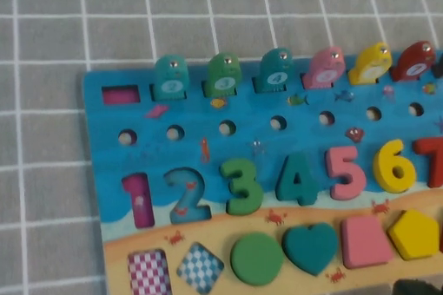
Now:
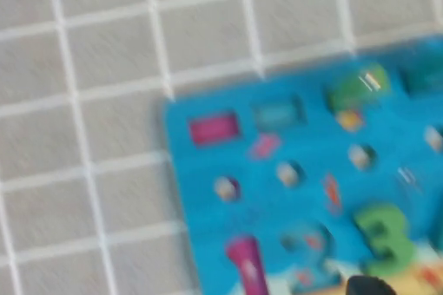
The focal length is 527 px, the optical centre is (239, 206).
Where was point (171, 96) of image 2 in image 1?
[90, 73]
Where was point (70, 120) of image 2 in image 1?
[8, 79]
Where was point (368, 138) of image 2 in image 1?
[230, 115]
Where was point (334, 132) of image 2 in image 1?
[208, 110]
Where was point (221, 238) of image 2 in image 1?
[118, 172]
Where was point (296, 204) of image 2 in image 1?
[178, 154]
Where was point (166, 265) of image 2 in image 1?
[71, 191]
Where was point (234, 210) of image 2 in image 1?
[130, 154]
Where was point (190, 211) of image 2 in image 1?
[96, 151]
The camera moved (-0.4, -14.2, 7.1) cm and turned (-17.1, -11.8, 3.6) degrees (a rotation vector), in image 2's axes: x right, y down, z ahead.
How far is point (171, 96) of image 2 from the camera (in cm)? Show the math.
In image 1: (90, 73)
Lens distortion: small
With the camera's turn undone = (90, 73) rotated by (17.1, 11.8, -3.6) degrees = (178, -97)
Shift in y = -97 - 96 = -193 px
Pixels from centre = -97 - 206 = -303 px
Depth = (focal length × move down - pixels from centre × move ahead) / shift = (527 × (-14.2) - (-303) × 7.1) / (-193) = (-7483.4 - (-2151.3)) / (-193) = -5332.1 / (-193) = 27.6 cm
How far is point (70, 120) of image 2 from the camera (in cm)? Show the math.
In image 1: (8, 79)
Lens distortion: small
With the camera's turn undone = (8, 79) rotated by (17.1, 11.8, -3.6) degrees = (97, -77)
Shift in y = -77 - 120 = -197 px
Pixels from centre = -77 - 206 = -283 px
Depth = (focal length × move down - pixels from centre × move ahead) / shift = (527 × (-14.2) - (-283) × 7.1) / (-197) = (-7483.4 - (-2009.3)) / (-197) = -5474.1 / (-197) = 27.8 cm
